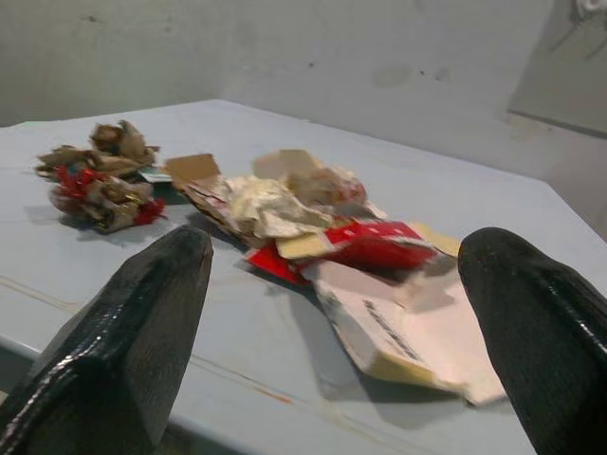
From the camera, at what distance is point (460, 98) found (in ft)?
2.783

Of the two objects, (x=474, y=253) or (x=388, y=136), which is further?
(x=388, y=136)

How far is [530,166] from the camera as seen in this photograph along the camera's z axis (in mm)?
853

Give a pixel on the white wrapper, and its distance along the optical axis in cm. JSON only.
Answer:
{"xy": [398, 323], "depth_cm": 26.3}

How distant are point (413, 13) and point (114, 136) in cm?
72.0

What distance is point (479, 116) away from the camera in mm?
849

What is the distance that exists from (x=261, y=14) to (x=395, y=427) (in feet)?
2.884

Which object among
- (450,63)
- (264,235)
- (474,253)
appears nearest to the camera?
(474,253)

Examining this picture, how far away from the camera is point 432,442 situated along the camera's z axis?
19.5 cm

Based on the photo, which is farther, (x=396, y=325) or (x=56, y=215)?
(x=56, y=215)

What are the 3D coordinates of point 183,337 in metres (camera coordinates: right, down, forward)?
(-0.025, 0.025, 0.082)

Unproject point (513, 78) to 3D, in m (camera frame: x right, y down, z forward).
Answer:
(0.457, -0.307, 0.822)

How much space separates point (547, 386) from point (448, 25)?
92.3 cm

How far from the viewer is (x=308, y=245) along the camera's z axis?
30.1cm

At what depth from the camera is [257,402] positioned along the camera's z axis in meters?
0.195

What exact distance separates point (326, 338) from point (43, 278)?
7.18 inches

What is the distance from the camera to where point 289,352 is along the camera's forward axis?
23.1cm

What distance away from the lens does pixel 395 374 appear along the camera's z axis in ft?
0.659
